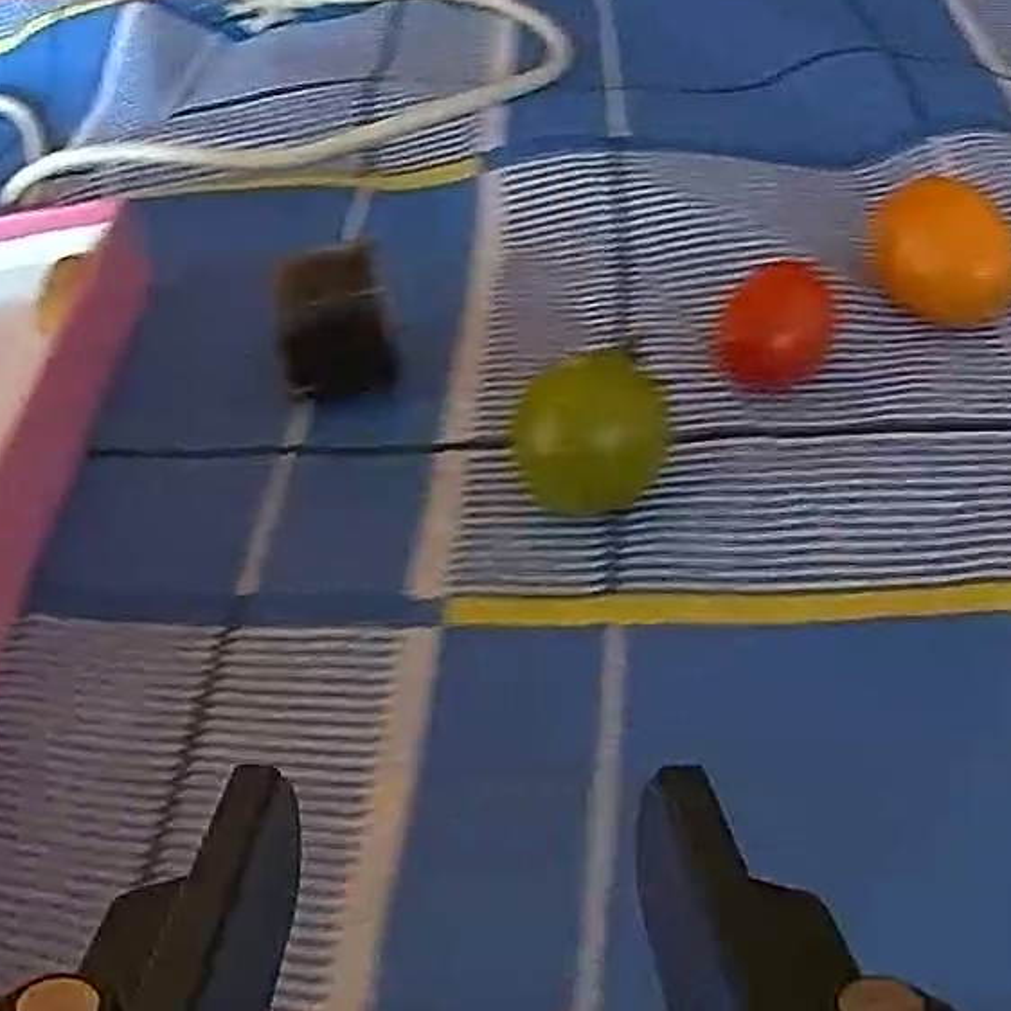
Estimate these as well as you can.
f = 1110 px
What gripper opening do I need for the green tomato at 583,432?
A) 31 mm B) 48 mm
A
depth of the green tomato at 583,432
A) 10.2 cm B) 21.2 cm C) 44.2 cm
B
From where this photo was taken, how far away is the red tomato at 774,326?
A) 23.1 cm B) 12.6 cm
A
